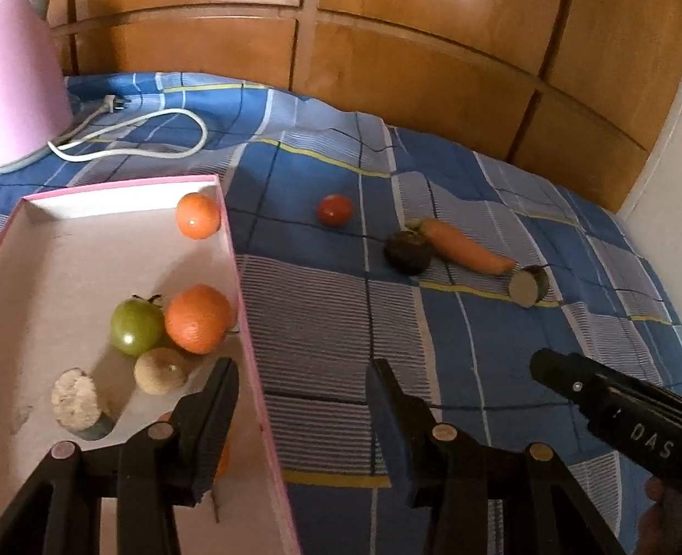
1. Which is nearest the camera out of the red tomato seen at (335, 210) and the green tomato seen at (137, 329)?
the green tomato
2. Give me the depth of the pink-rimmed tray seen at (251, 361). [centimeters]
~15.7 cm
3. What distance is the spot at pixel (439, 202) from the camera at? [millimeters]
~339 mm
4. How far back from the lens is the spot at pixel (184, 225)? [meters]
~0.223 m
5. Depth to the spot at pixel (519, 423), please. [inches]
~7.7 in
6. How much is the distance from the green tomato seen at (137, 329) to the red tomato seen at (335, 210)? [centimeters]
~18.9 cm
